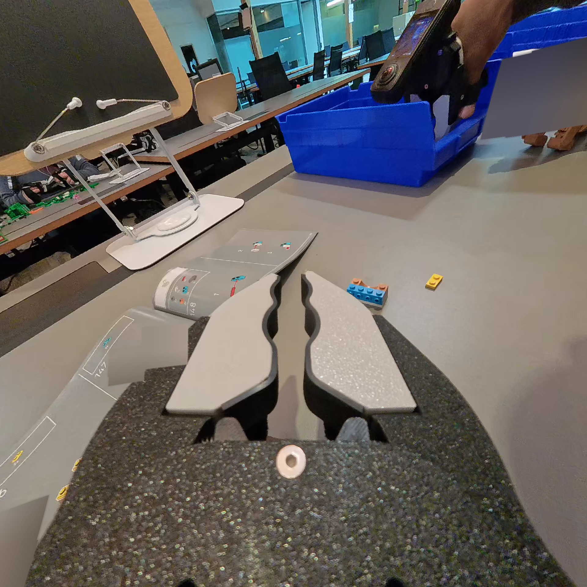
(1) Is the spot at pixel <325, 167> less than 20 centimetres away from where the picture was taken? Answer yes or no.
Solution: no
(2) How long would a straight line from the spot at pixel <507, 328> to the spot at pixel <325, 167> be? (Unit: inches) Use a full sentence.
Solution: Measured in 3D, the distance from the spot at pixel <507, 328> to the spot at pixel <325, 167> is 15.2 inches.
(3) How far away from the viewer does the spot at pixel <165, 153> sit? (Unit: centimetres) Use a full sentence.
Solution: Relative to the camera, the spot at pixel <165, 153> sits at a depth of 44.7 centimetres.
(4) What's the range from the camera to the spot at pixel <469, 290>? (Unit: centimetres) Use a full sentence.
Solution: The spot at pixel <469, 290> sits 20.7 centimetres from the camera.
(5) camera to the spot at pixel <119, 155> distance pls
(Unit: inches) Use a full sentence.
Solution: The estimated depth of the spot at pixel <119, 155> from the camera is 72.6 inches.
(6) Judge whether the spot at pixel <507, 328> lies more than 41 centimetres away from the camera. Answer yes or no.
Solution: no
